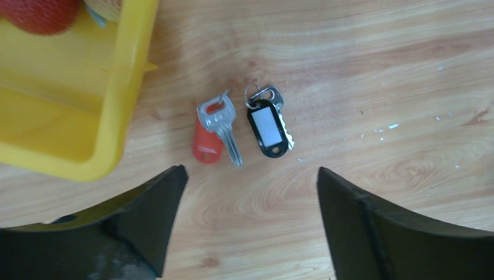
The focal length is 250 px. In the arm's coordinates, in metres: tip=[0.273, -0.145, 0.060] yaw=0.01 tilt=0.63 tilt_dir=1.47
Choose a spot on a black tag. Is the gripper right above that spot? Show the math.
Black tag: pixel (268, 126)
Going straight down, the gripper lands at: (244, 147)
Offset right in the picture ≈ 0.018 m
Offset up in the picture ≈ 0.018 m
Picture right, in the arm's axes = (cos(yaw), sin(yaw)) = (cos(0.01), sin(0.01)) = (1.000, 0.010)
Picture up, in the arm's axes = (-sin(yaw), cos(yaw)) = (-0.010, 1.000)
Move = offset right × picture right + offset up × picture up = 0.018 × (1.000, 0.010) + 0.018 × (-0.010, 1.000) = (0.018, 0.018) m
New position = tip + move = (0.273, -0.145) + (0.018, 0.018) = (0.291, -0.127) m
Length of the move = √(0.018² + 0.018²) = 0.025 m
Lined up (within 0.02 m)? 0.025 ≥ 0.02, so no
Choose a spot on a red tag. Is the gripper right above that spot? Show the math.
Red tag: pixel (208, 143)
Going straight down, the gripper lands at: (244, 147)
Offset right in the picture ≈ -0.025 m
Offset up in the picture ≈ 0.010 m
Picture right, in the arm's axes = (cos(yaw), sin(yaw)) = (cos(0.01), sin(0.01)) = (1.000, 0.010)
Picture up, in the arm's axes = (-sin(yaw), cos(yaw)) = (-0.010, 1.000)
Move = offset right × picture right + offset up × picture up = -0.025 × (1.000, 0.010) + 0.010 × (-0.010, 1.000) = (-0.025, 0.010) m
New position = tip + move = (0.273, -0.145) + (-0.025, 0.010) = (0.248, -0.135) m
Length of the move = √((-0.025)² + 0.010²) = 0.027 m
Lined up (within 0.02 m)? 0.027 ≥ 0.02, so no
